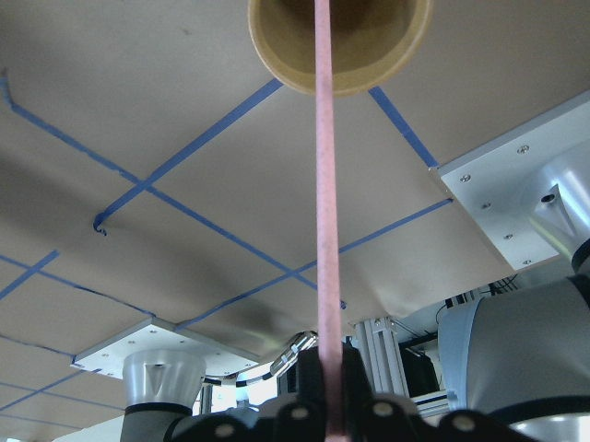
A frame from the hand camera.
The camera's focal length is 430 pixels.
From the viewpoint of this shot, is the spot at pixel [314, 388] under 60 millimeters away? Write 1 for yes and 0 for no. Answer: 0
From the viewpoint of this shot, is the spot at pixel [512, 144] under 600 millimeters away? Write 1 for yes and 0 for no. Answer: 1
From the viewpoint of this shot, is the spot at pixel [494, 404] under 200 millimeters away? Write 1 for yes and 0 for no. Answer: 0
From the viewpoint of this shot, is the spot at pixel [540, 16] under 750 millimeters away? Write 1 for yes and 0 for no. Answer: 1
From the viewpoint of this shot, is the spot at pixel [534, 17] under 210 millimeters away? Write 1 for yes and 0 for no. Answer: 0
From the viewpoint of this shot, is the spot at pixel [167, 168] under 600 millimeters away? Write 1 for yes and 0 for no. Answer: 1
